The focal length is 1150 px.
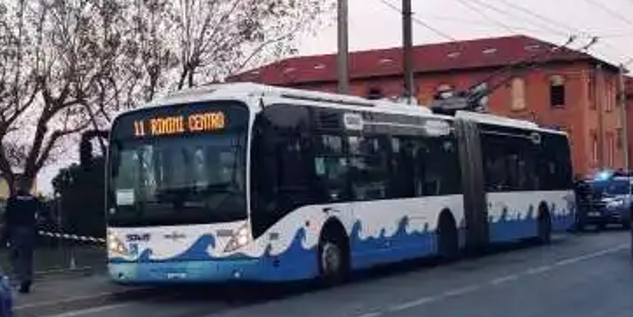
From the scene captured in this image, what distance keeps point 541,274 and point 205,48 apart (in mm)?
15213

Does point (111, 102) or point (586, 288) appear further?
point (111, 102)

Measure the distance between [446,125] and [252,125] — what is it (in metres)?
8.37

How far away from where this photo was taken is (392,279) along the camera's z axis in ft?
68.4

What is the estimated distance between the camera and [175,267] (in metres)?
17.4

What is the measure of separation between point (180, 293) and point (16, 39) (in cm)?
1510

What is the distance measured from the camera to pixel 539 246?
29.9m

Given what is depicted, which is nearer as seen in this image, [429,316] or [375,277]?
[429,316]

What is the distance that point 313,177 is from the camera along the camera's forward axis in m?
18.8

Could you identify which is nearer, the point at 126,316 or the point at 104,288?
the point at 126,316

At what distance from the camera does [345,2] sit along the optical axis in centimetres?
3001

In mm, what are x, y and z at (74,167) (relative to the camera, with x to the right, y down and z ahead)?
(-7365, 261, 34585)

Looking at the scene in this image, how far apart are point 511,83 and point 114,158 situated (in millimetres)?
63983

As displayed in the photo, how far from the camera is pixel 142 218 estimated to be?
1772 cm

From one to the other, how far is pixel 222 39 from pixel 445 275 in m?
14.2

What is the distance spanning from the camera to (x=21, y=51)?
105ft

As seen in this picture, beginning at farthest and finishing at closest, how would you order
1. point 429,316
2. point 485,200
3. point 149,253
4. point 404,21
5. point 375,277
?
1. point 404,21
2. point 485,200
3. point 375,277
4. point 149,253
5. point 429,316

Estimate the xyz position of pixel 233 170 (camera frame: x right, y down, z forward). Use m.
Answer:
(-1.26, 0.18, 17.33)

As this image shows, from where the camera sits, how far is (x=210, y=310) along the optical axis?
53.7 ft

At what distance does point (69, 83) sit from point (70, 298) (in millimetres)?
15083

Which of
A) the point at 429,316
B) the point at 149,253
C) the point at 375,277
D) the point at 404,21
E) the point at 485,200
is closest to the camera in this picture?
the point at 429,316

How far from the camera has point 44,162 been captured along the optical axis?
114 ft

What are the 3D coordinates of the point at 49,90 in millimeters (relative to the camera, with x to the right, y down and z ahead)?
(-7626, -1956, 32539)
